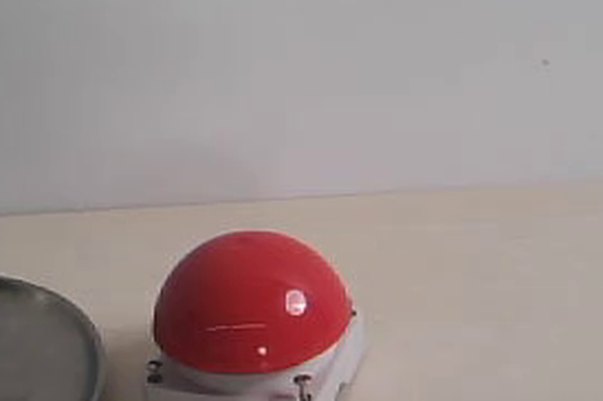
### The red button at (254, 300) less wide than 200 millimetres? Reply YES or NO.
YES

